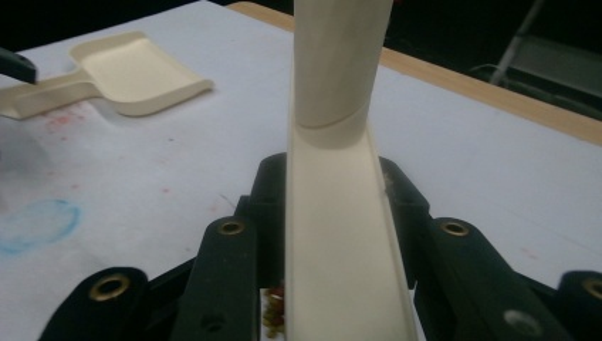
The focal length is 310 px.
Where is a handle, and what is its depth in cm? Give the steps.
Pixel: (27, 100)
Opposite edges: (44, 81), (51, 108)
Size in pixels = sqrt((51 - 44)**2 + (108 - 81)**2) = 28 px
Physical size ~ 2.7 cm
Depth = focal length * physical size / size in pixels = 310 * 2.7 / 28 = 29.9 cm
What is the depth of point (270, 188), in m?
0.088
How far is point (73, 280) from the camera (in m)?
0.190
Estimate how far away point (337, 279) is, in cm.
6.9
